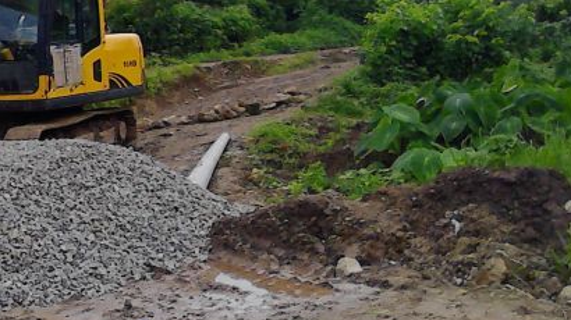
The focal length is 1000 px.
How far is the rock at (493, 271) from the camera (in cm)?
621.9
